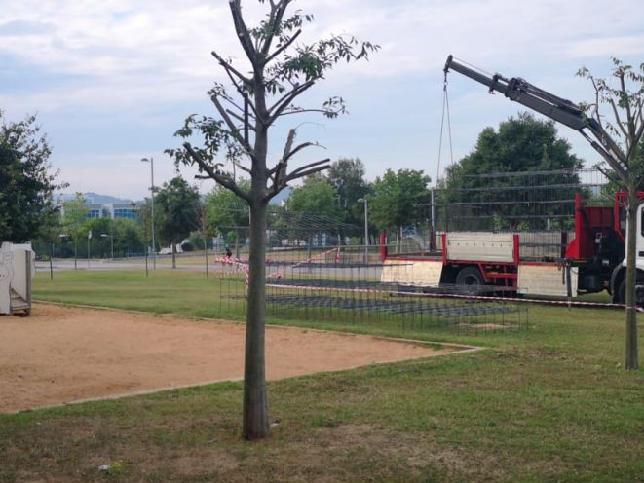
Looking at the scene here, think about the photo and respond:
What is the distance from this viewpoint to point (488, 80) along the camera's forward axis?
24.7 m

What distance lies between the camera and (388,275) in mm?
28153

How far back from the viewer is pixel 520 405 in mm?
9805

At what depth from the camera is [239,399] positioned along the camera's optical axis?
34.1 feet

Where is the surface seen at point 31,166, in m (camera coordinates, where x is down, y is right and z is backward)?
(-2.88, -11.06, -31.76)

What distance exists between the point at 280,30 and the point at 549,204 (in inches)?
715

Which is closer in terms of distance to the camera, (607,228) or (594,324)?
(594,324)

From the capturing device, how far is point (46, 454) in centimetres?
776

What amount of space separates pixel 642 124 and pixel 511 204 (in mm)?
13250

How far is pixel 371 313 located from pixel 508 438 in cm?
1440

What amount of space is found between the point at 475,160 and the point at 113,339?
38277mm

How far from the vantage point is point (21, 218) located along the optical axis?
31.1 metres

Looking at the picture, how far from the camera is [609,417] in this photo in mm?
9089

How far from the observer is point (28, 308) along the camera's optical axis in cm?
2405

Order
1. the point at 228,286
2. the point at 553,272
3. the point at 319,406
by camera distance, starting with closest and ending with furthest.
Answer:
the point at 319,406 → the point at 553,272 → the point at 228,286

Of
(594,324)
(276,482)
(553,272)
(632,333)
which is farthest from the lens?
(553,272)

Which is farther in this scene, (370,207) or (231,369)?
(370,207)

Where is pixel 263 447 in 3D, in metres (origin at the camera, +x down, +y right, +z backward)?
(1.92, -0.55, -7.93)

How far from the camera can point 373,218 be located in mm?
67185

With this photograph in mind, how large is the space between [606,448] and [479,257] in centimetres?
1822

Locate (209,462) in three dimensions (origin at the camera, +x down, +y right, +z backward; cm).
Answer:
(193, -99, -744)

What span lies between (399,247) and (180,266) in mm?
30692
